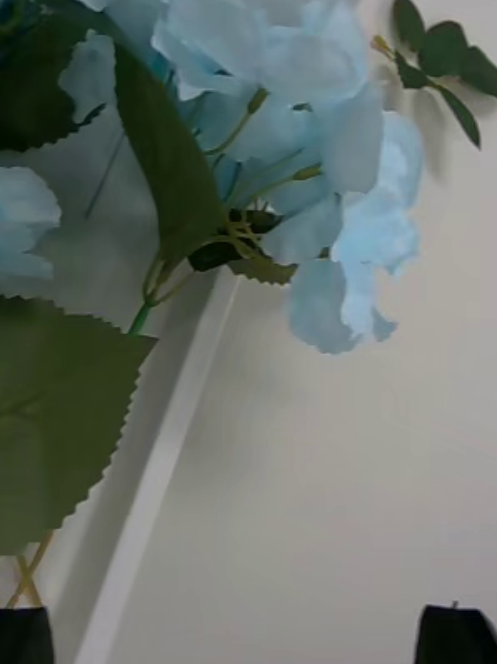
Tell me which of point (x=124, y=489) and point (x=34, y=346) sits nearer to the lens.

Point (x=34, y=346)

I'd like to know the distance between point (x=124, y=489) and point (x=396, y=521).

19.3 cm

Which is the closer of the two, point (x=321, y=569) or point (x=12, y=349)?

Point (x=12, y=349)

